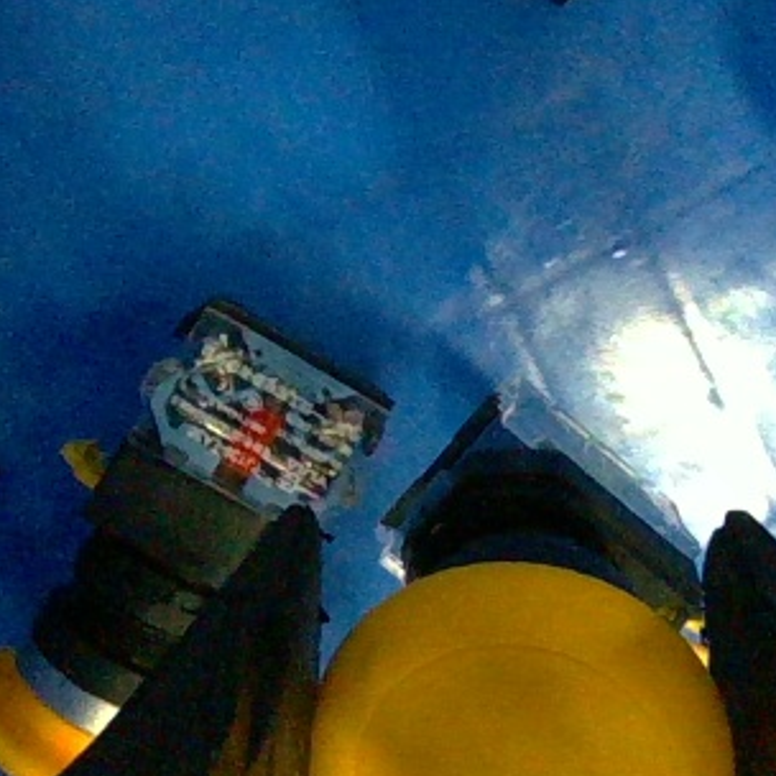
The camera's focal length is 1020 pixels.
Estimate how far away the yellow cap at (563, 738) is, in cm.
8.6
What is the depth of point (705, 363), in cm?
18.5
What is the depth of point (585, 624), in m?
0.086
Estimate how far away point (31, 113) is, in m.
0.172
